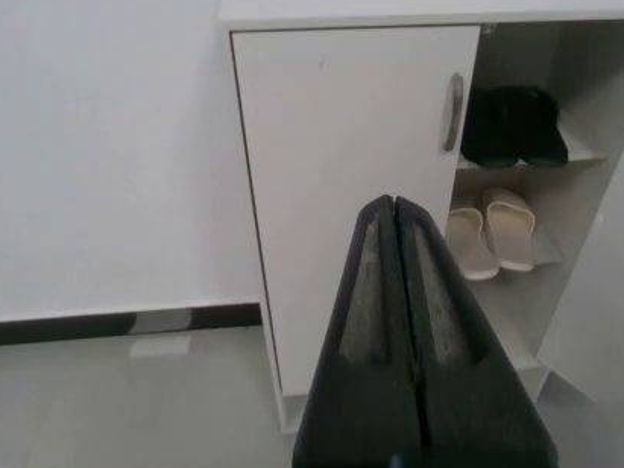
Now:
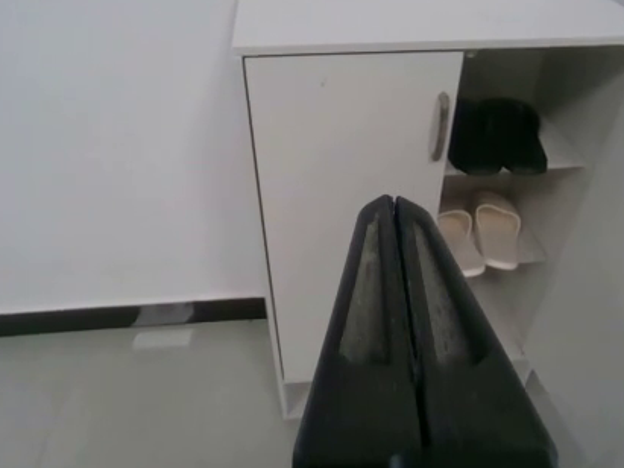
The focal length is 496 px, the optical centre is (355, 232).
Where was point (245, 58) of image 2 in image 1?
[232, 33]
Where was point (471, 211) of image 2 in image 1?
[482, 209]
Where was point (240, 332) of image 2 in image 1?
[236, 340]
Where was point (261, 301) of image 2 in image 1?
[256, 307]
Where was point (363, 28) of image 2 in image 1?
[366, 1]
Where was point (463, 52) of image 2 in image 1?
[480, 26]
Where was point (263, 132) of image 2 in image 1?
[255, 120]
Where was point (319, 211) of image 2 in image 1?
[318, 209]
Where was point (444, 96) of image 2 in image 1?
[457, 77]
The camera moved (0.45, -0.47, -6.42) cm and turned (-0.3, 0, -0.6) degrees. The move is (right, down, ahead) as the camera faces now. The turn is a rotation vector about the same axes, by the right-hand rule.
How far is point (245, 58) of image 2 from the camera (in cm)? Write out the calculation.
Match in image 1: (232, 33)
Lens distortion: small
Without the rotation = (232, 33) rotated by (0.3, 0, 0.6) degrees = (234, 29)
Parallax in y = 29 - 58 = -29 px
Pixels from centre = 29 - 232 = -203 px
Depth = (focal length · move down - pixels from centre · move ahead) / parallax = (496 · (-0.47) - (-203) · (-6.42)) / (-29) = (-233.12 - 1303.26) / (-29) = -1536.38 / (-29) = 53.0 cm
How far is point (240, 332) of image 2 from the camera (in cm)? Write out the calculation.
Match in image 1: (236, 340)
Lens distortion: small
Without the rotation = (236, 340) rotated by (0.3, 0, 0.6) degrees = (235, 336)
Parallax in x = 235 - 240 = -5 px, too small to triangulate
Depth by eye ≈ 113.4 cm
